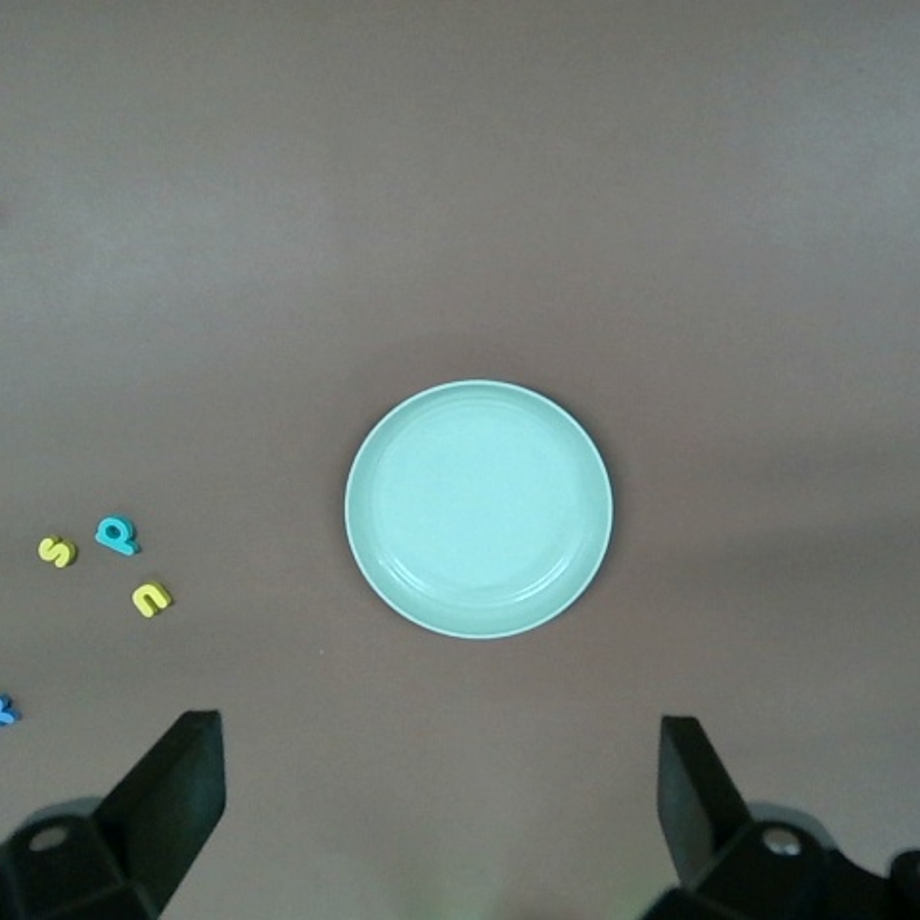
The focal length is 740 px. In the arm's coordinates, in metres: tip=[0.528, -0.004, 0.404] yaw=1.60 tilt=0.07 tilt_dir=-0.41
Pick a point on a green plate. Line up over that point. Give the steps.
Green plate: at (480, 510)
Spot straight below the gripper: (492, 448)
Offset right in the image ≈ -0.010 m
Offset up in the image ≈ -0.049 m
Image right, in the arm's axes = (cos(yaw), sin(yaw)) = (cos(1.60), sin(1.60)) = (-0.029, 1.000)
Image up, in the arm's axes = (-sin(yaw), cos(yaw)) = (-1.000, -0.029)
Move = offset right · image right + offset up · image up = -0.010 · (-0.029, 1.000) + (-0.049) · (-1.000, -0.029) = (0.049, -0.009) m
Goal = tip + move = (0.528, -0.004) + (0.049, -0.009) = (0.577, -0.013) m
Distance to move = √(0.049² + (-0.009)²) = 0.050 m
Lined up to begin with (within 0.02 m)? 0.050 ≥ 0.02, so no
